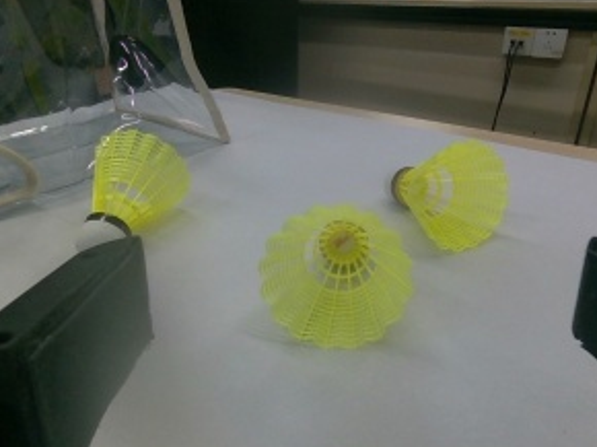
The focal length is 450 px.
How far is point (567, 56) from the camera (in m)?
1.304
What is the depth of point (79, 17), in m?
0.333
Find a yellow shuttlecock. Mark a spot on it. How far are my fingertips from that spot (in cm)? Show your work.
Where the fingertips would meet: at (356, 248), depth ≈ 11.2 cm
Yellow shuttlecock: at (334, 264), depth ≈ 23.6 cm
Forward = object depth − fingertip depth = 23.6 − 11.2 = 12.4 cm
Right of the fingertips ≈ -0.2 cm
Down from the fingertips ≈ 1.6 cm
Straight-line distance = √(forward² + right² + down²) = √(12.4² + (-0.2)² + 1.6²) = 12.5 cm
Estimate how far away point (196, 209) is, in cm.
31.9
